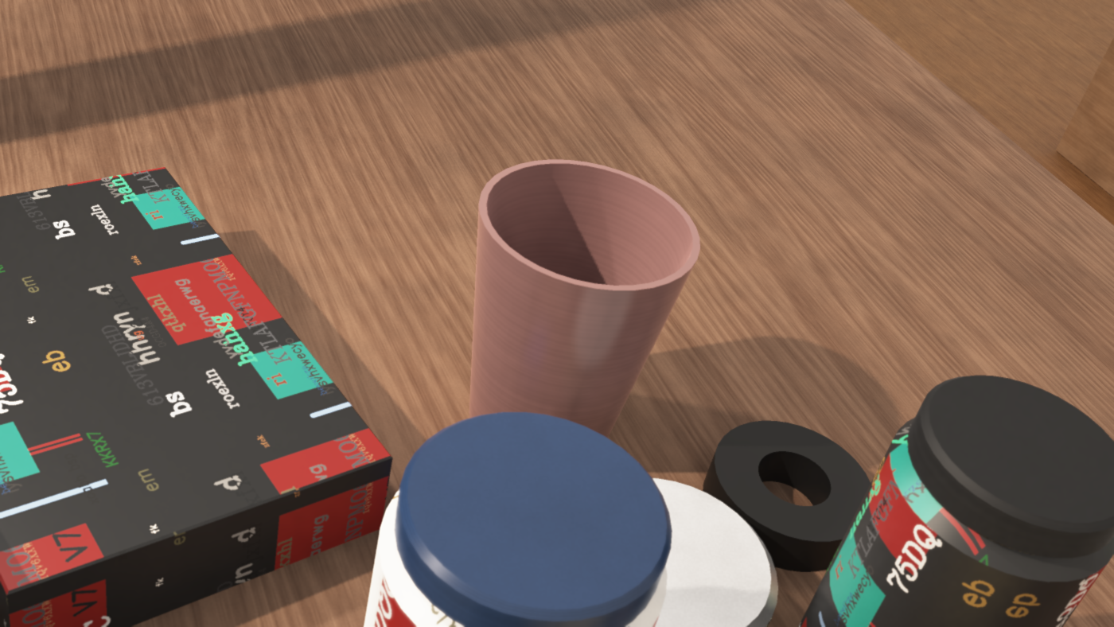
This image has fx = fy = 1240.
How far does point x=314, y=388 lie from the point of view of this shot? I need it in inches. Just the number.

18.8

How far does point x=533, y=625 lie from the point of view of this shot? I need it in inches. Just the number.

12.0

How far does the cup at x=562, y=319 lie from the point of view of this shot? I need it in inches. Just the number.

18.2

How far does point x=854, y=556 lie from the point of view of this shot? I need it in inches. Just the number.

15.8

